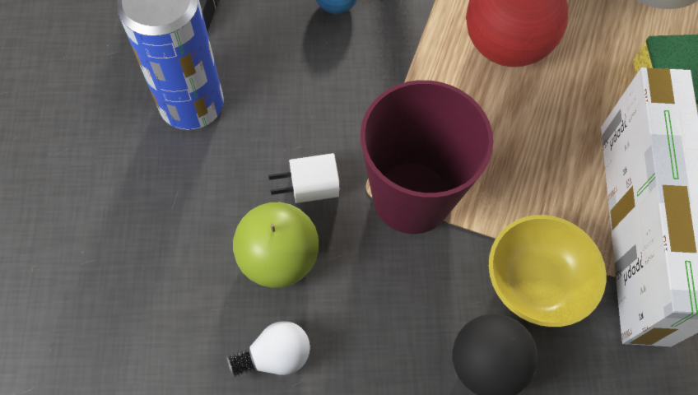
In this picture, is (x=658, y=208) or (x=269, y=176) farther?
(x=269, y=176)

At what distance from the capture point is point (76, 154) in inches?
23.09

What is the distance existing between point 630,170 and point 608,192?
4.6cm

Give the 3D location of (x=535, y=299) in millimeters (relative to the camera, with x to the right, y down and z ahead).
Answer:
(136, 75, 540)

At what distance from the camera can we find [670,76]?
0.52 metres

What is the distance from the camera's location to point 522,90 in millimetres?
617

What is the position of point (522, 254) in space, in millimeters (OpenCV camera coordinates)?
(130, 43, 554)

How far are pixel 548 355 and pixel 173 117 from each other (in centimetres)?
33.4

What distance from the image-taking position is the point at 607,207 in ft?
1.89

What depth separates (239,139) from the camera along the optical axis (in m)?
0.59

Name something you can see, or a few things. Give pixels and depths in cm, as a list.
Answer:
- charger [311,178]: 55.3 cm
- bulb [273,351]: 49.2 cm

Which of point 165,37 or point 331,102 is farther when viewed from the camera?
point 331,102

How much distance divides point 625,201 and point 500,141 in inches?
4.28

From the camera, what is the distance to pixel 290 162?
0.56 metres

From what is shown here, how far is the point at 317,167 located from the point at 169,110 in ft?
0.40

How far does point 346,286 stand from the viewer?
547mm

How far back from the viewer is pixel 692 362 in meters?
0.53

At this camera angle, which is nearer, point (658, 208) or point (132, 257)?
point (658, 208)
